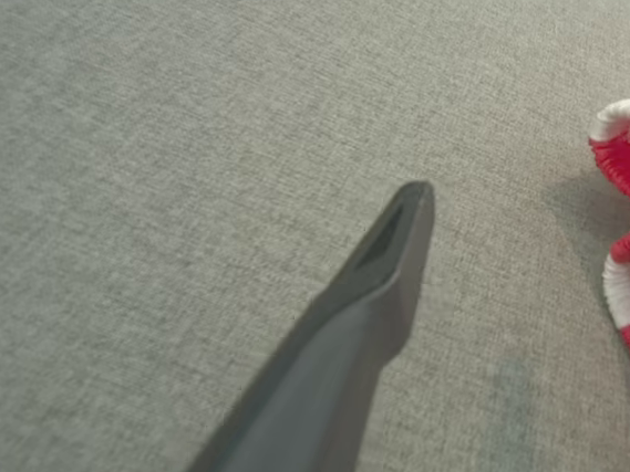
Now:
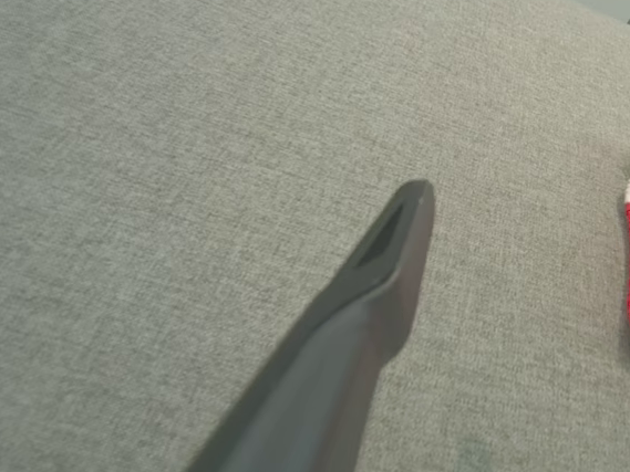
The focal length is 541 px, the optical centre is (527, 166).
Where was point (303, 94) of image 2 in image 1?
[368, 159]
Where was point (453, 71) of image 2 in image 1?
[553, 122]
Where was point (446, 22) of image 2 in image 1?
[542, 51]
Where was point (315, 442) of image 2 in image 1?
on the gripper
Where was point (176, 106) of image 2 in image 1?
[199, 179]
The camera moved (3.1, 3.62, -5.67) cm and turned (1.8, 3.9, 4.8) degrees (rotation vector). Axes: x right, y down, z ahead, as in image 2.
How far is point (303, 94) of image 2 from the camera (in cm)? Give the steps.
Same point in image 1: (368, 159)
Lens distortion: small
With the camera's turn undone = (368, 159) rotated by (-1.8, -3.9, -4.8) degrees = (328, 191)
Disparity in y = 191 - 94 = 97 px
Pixels from centre = 191 - 166 = 25 px
Depth = (focal length × move down - pixels from centre × move ahead) / disparity = (541 × 3.62 - 25 × (-5.67)) / 97 = (1958.42 - (-141.75)) / 97 = 2100.17 / 97 = 21.7 cm
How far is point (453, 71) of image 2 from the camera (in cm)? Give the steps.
Same point in image 1: (553, 122)
Lens distortion: small
With the camera's turn undone = (553, 122) rotated by (-1.8, -3.9, -4.8) degrees = (513, 139)
Disparity in y = 139 - 71 = 68 px
Pixels from centre = 139 - 166 = -27 px
Depth = (focal length × move down - pixels from centre × move ahead) / disparity = (541 × 3.62 - (-27) × (-5.67)) / 68 = (1958.42 - 153.09) / 68 = 1805.33 / 68 = 26.5 cm
